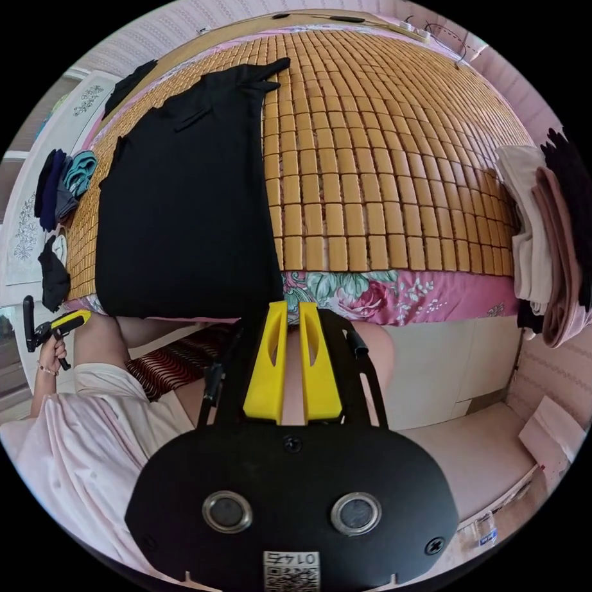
1. What's the depth to the spot at pixel 287,178?
22 cm
2. The spot at pixel 409,305 — depth?
22 cm
3. Need depth of the spot at pixel 404,293 from the camera.
21 cm
4. From the camera, how far is the spot at pixel 335,160?
21 cm
5. What's the camera's distance to the spot at pixel 296,207?
22 cm
